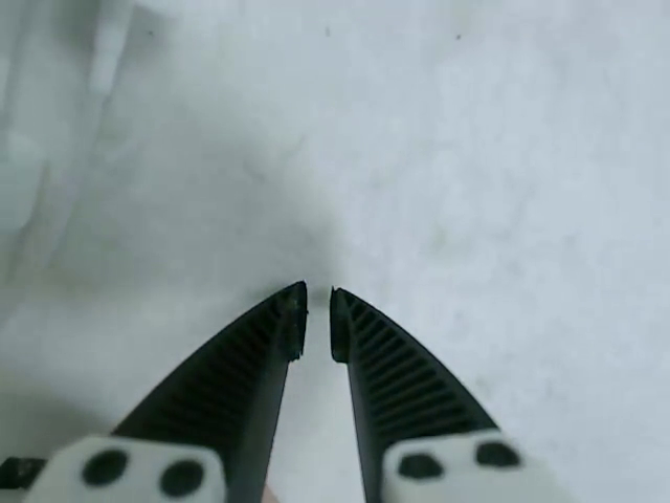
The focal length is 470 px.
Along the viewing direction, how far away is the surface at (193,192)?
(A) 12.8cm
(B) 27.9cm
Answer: (A) 12.8cm
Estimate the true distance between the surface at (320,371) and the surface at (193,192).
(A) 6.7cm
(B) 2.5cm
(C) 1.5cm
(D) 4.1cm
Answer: (A) 6.7cm
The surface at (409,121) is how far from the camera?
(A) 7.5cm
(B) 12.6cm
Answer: (B) 12.6cm
